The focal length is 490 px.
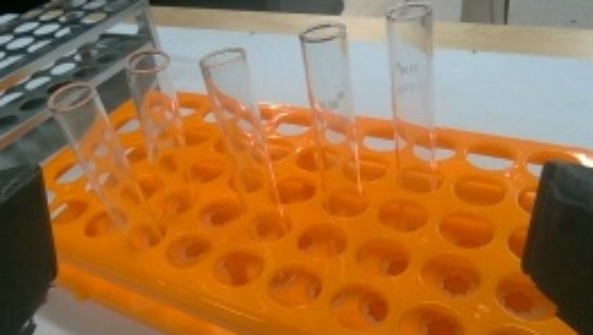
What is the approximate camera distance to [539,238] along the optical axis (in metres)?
0.088

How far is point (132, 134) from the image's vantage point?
255 millimetres

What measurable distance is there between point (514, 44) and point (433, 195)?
0.987ft

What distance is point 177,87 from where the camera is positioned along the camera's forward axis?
15.73 inches

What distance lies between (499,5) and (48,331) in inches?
61.03

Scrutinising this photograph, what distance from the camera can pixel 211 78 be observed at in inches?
6.12

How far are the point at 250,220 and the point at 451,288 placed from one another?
0.249ft

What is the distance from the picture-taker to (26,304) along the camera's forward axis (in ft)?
0.254

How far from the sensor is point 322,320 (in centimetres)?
15.2

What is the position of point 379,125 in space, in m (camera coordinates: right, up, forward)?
(0.038, 0.019, 0.234)

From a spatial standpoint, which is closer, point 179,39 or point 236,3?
point 179,39

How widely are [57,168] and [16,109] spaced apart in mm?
93

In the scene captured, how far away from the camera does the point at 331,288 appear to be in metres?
0.161

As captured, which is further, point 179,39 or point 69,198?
point 179,39

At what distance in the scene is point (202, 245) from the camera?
0.612 ft

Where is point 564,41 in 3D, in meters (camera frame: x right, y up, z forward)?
(0.219, 0.103, 0.428)

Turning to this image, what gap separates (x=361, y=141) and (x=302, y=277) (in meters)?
0.082

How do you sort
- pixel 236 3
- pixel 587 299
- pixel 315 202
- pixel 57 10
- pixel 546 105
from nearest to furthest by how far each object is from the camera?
pixel 587 299, pixel 315 202, pixel 546 105, pixel 57 10, pixel 236 3

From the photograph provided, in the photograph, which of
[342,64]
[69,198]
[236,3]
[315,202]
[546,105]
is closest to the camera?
[342,64]

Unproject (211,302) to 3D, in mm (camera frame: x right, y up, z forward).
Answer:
(-29, -46, 163)

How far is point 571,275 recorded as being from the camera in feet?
0.273

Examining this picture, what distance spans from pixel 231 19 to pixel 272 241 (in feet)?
1.445
